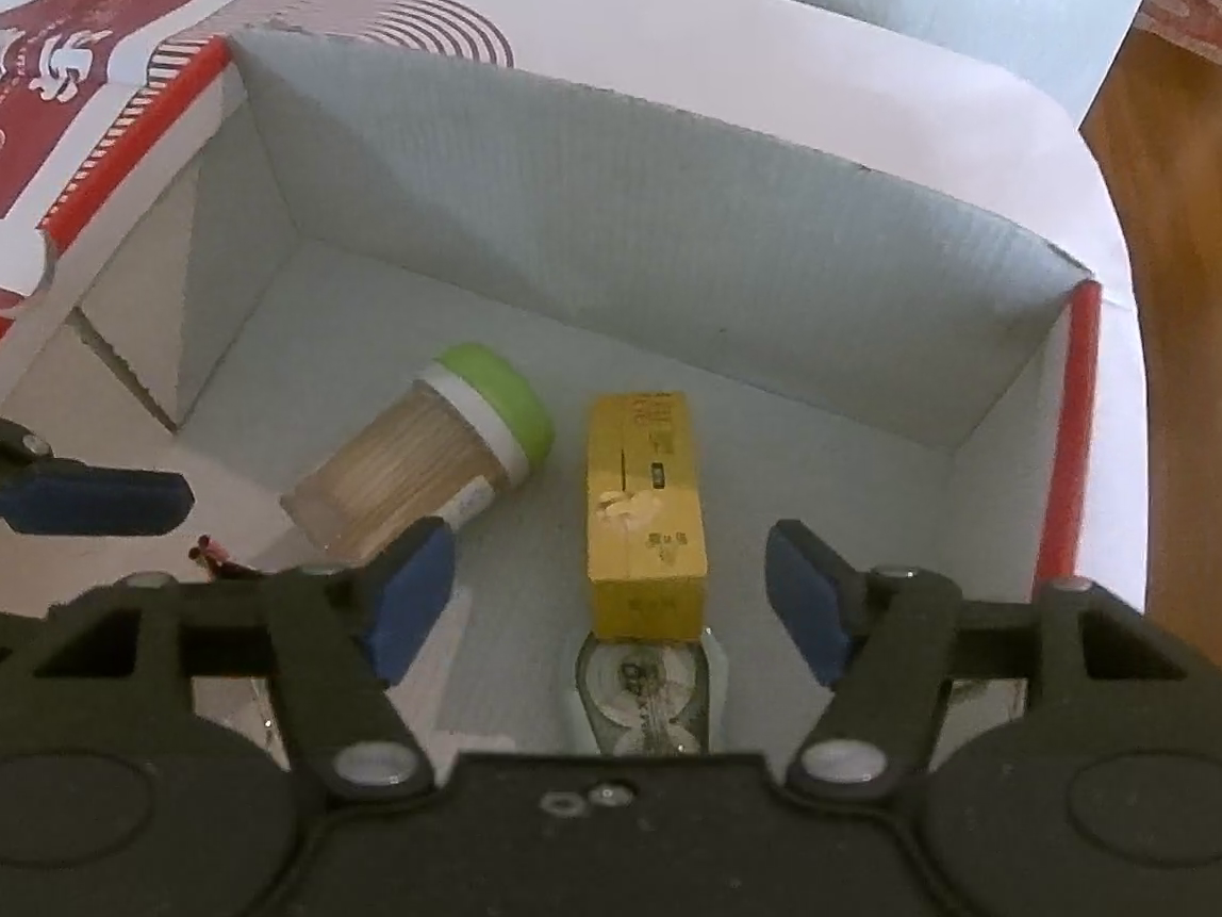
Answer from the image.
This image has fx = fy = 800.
Across, is the yellow carton at (644, 495) bigger than 10mm? Answer: Yes.
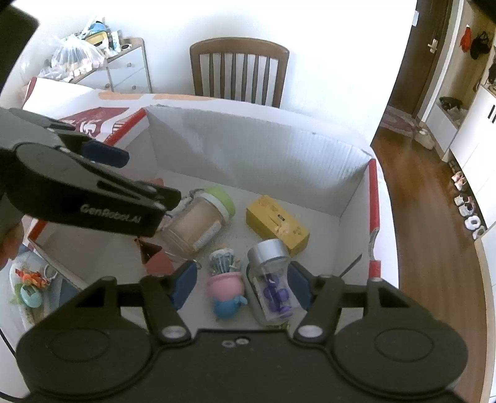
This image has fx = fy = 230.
Across, is the silver lid at (269, 249) bigger than 40mm? Answer: No.
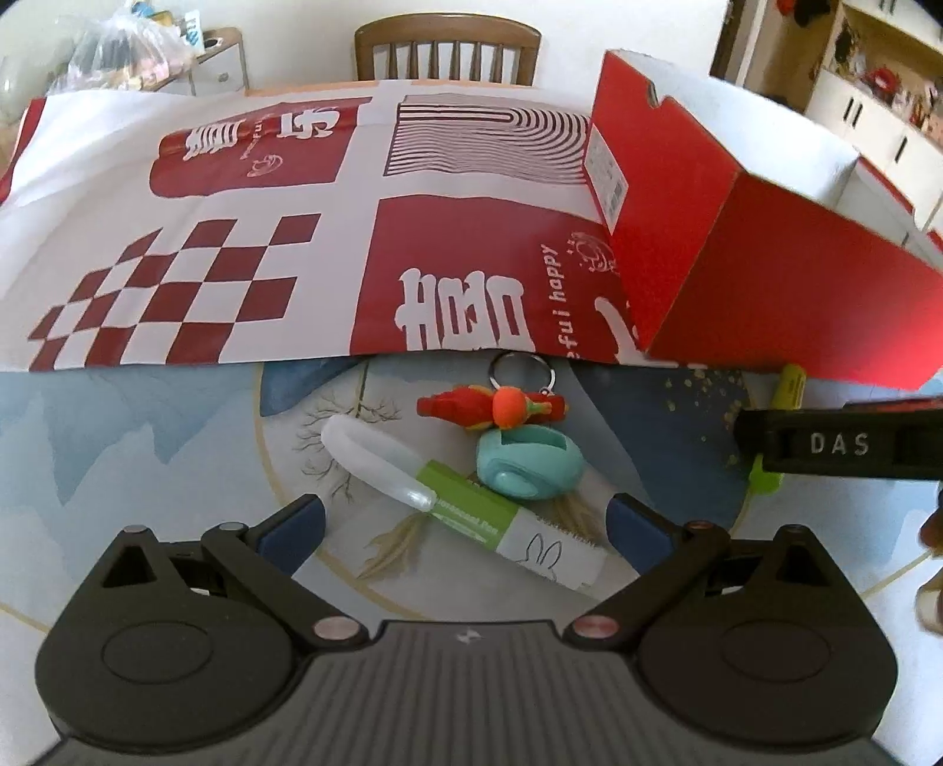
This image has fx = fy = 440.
Across, is the teal oval case at (528, 461) bigger than 12mm? Answer: Yes.
